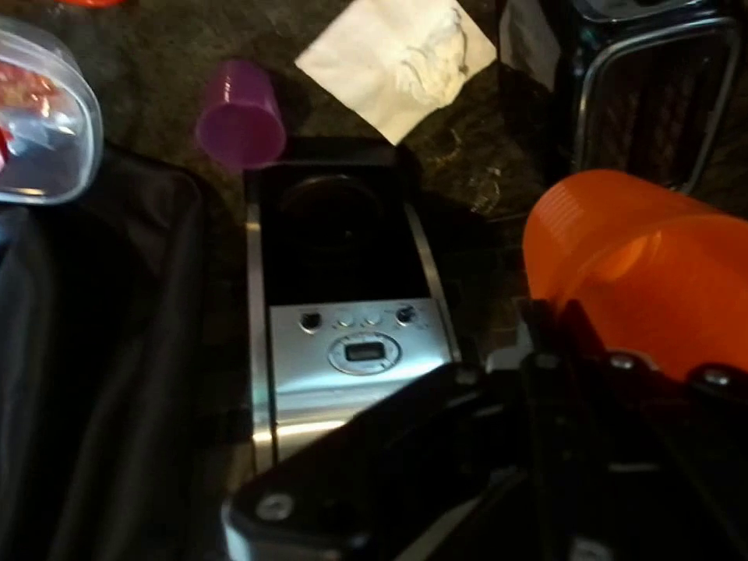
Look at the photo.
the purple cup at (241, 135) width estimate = 2.9 inches.
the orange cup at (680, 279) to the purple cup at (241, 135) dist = 17.1 inches.
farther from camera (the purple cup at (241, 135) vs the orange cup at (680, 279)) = The purple cup.
